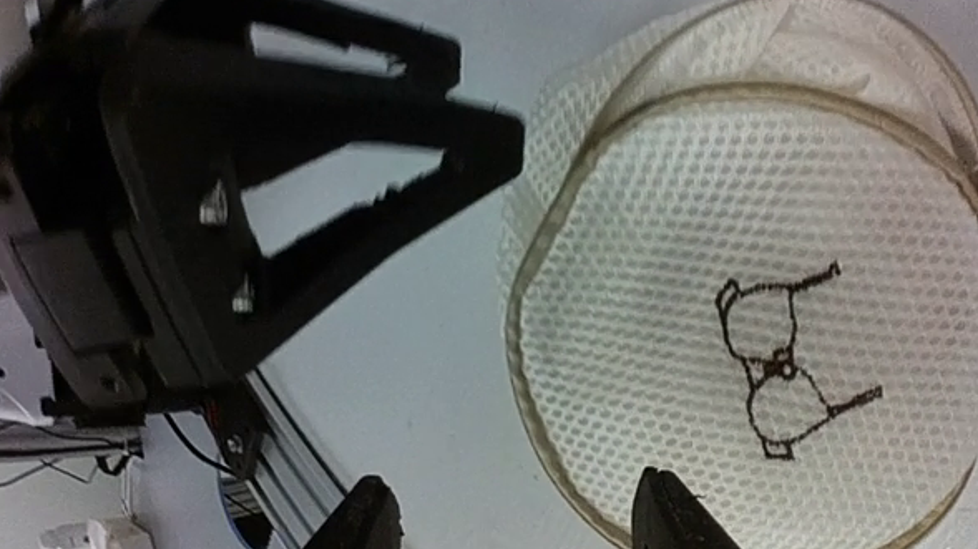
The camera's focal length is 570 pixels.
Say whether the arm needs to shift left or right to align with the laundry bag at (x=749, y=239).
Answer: My answer: right.
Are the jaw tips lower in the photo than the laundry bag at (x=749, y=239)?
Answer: Yes.
